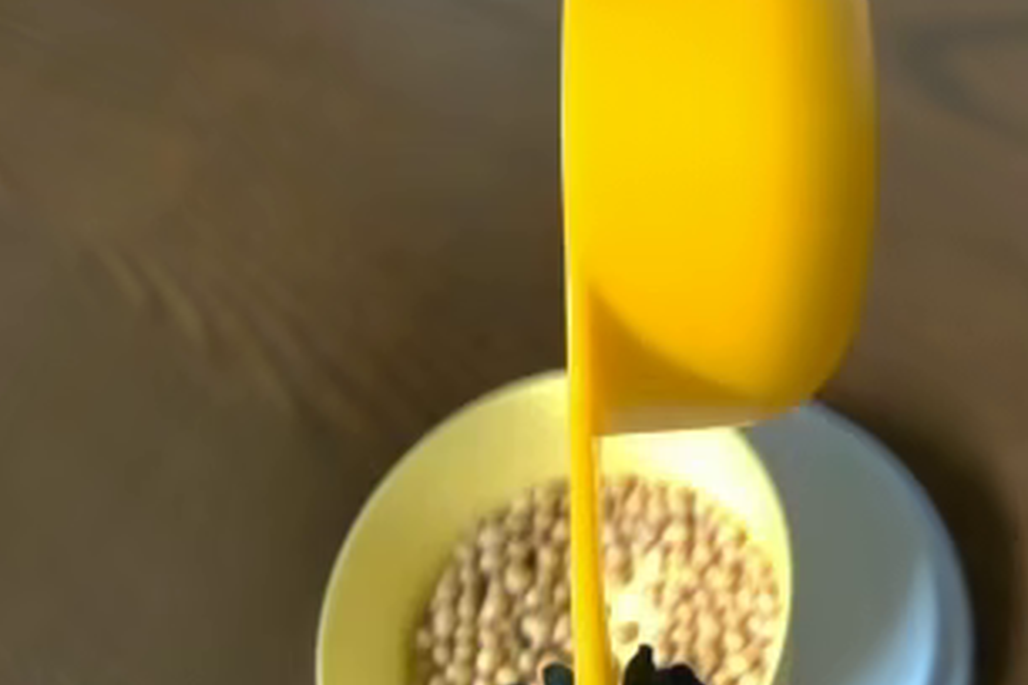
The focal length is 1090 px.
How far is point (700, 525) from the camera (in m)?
0.276
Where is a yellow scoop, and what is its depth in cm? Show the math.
Position in the image: (713, 1)
Edges: (569, 298), (858, 298)
Span in pixels = 858 − 569 = 289 px
Physical span ≈ 3.0 cm
Distance from the camera = focal length × physical span ÷ span in pixels = 1090 × 3.0 ÷ 289 = 11.3 cm
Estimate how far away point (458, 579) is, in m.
0.293
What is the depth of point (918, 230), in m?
0.363
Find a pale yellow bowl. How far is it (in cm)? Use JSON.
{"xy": [492, 454], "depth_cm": 29.2}
